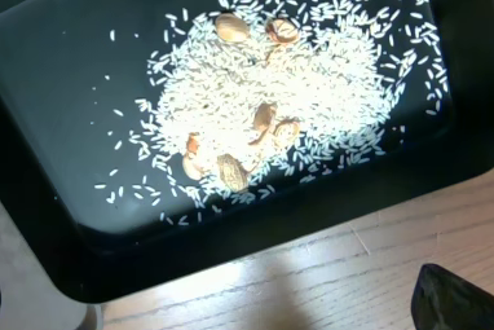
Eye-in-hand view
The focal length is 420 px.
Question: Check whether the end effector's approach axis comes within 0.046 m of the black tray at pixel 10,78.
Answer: no

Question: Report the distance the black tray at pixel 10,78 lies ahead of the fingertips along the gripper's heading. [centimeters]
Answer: approx. 17.0 cm

